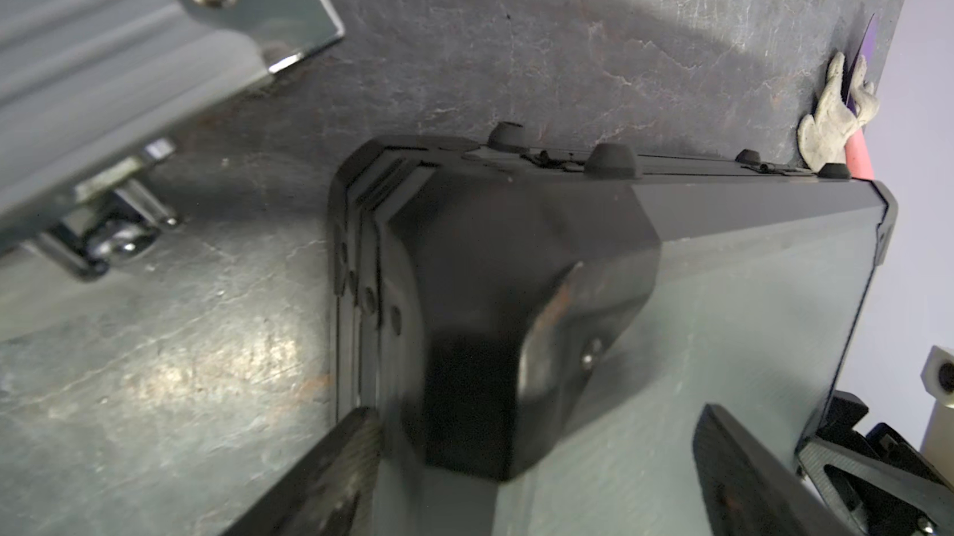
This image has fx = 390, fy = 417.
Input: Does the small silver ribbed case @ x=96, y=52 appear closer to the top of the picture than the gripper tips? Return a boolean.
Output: true
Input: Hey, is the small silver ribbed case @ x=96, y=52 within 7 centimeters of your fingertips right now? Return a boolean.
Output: false
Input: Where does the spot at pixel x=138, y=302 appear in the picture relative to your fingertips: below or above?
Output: above
